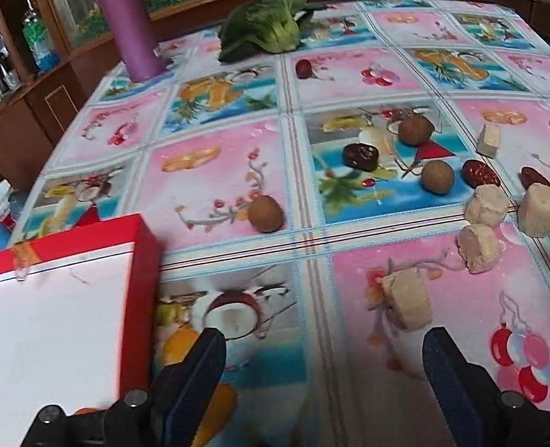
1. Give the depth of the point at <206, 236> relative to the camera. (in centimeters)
21.2 centimeters
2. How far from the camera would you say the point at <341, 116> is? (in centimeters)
26.8 centimeters
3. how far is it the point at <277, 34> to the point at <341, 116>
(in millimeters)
181 millimeters
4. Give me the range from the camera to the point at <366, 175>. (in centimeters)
21.9 centimeters
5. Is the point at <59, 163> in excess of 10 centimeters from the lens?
yes
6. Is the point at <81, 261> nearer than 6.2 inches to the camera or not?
no
